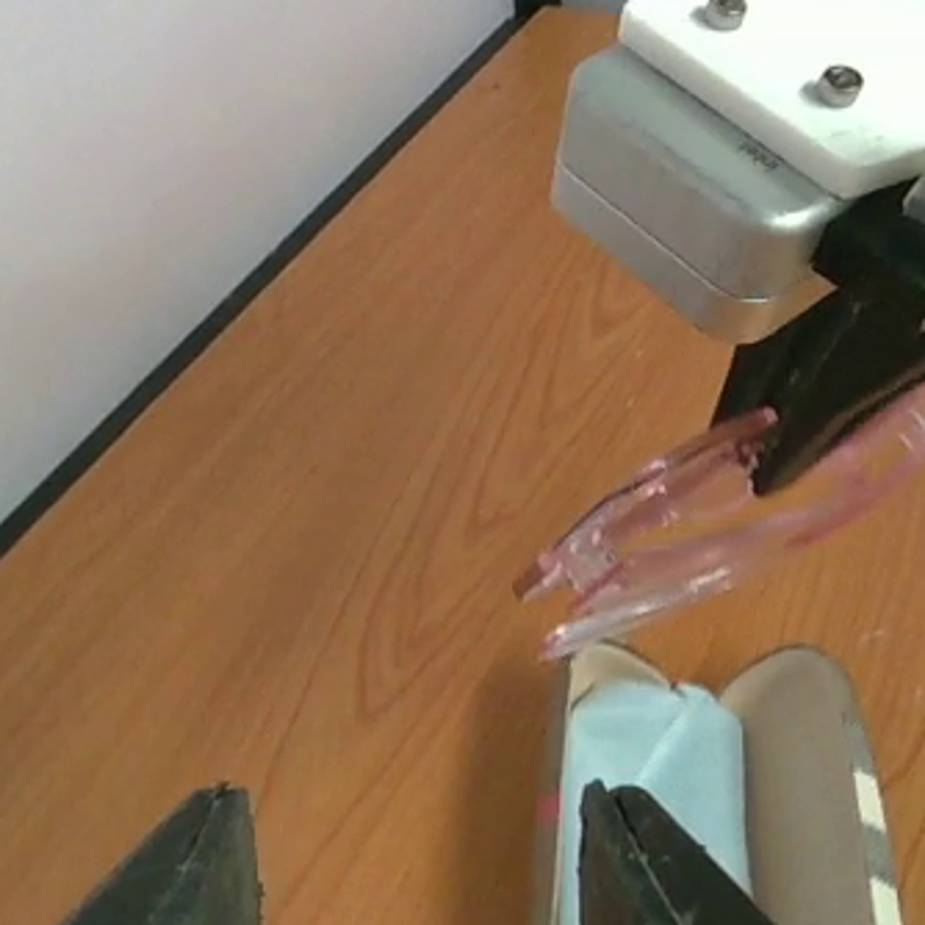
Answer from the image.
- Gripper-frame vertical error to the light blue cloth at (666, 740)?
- 166mm down
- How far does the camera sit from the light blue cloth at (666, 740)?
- 364mm
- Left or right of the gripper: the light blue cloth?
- right
